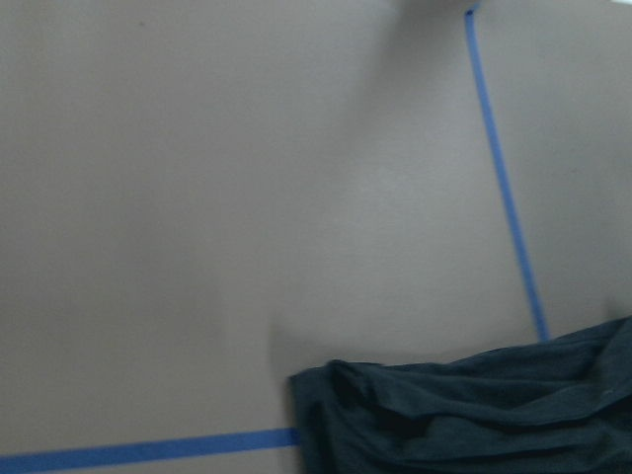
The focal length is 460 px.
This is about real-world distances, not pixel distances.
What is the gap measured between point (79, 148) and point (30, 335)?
119 mm

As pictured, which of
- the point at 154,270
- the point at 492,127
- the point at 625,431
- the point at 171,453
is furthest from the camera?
the point at 492,127

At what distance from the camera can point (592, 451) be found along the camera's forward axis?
0.982ft

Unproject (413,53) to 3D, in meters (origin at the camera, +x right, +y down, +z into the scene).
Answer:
(0.082, -0.158, 0.390)

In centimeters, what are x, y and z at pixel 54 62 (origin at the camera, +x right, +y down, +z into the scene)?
(-17.7, -12.0, 31.0)

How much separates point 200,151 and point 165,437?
0.594 ft

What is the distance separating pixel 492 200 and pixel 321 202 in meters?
0.139

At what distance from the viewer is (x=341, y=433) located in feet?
0.874

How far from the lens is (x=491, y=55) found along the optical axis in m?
0.411

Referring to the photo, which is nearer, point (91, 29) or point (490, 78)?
point (91, 29)

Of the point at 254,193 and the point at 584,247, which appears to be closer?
the point at 254,193

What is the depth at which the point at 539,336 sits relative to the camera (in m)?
0.332

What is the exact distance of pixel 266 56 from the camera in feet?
1.162

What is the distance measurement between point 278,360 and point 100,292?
11.4cm

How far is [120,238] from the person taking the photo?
0.931 ft

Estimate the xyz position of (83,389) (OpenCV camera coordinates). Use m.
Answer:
(-0.128, 0.083, 0.253)

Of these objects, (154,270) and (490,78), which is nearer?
(154,270)

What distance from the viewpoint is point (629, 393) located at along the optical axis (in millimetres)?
319

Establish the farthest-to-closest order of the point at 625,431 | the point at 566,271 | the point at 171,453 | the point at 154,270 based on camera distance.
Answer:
the point at 566,271 → the point at 625,431 → the point at 154,270 → the point at 171,453

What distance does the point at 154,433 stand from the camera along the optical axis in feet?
0.834

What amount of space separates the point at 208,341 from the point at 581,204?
0.315 m

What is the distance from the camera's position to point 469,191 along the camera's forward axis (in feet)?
1.173

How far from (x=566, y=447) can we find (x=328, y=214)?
0.217 m
